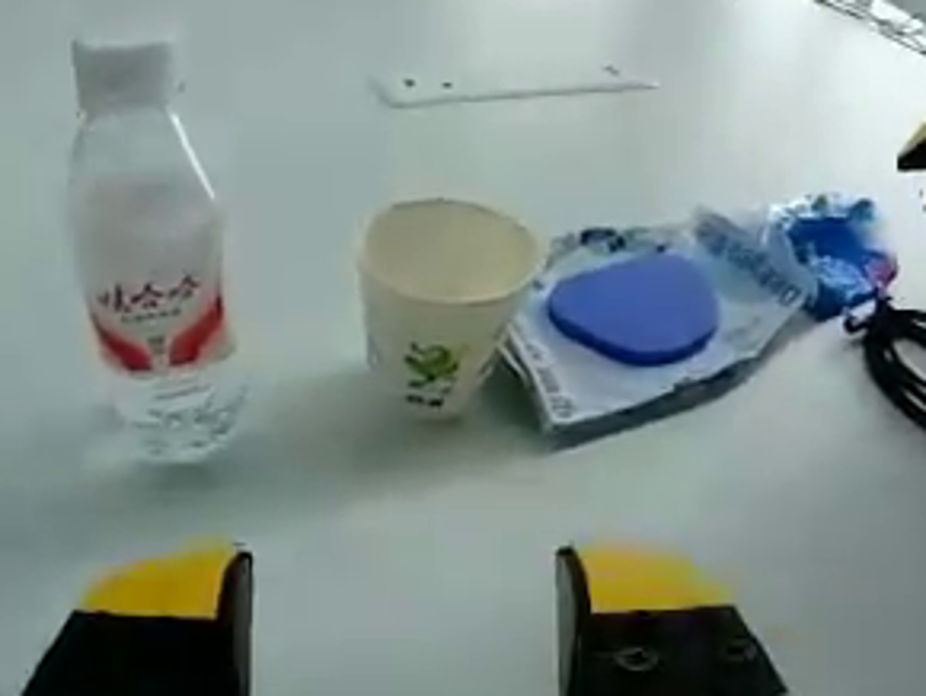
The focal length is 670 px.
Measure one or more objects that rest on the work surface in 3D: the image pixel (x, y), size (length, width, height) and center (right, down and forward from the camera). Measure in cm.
paper cup: [442, 279], [7.4, 6.4, 7.9], [-0.8, -1.1, 29.0] cm

